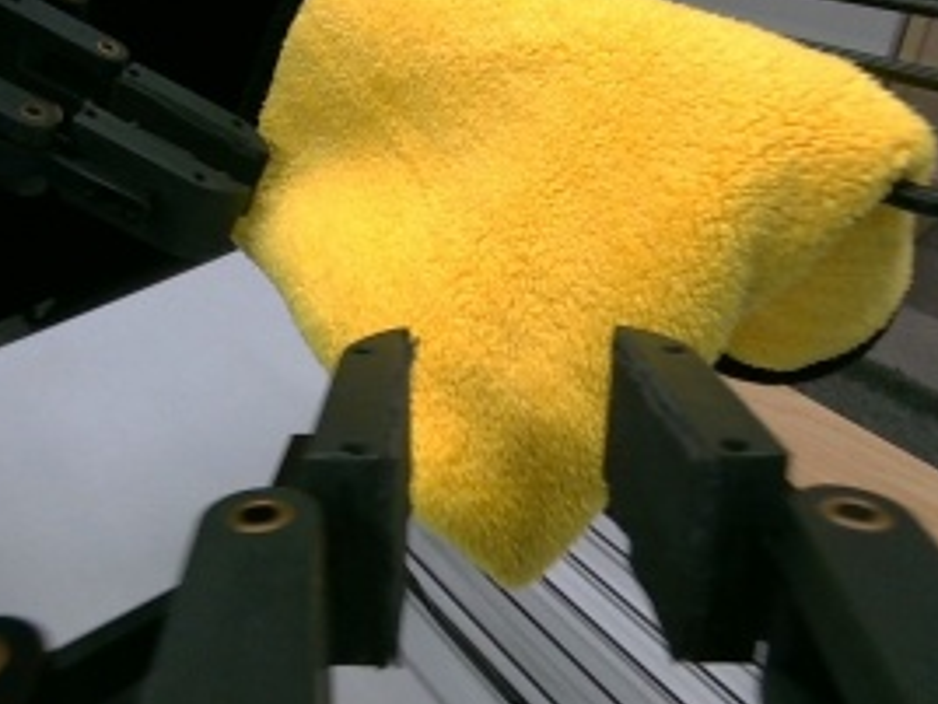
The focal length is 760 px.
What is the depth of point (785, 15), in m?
1.293
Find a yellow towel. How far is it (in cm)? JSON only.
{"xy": [579, 159], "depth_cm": 13.9}
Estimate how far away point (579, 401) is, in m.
0.122
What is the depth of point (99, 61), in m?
0.182
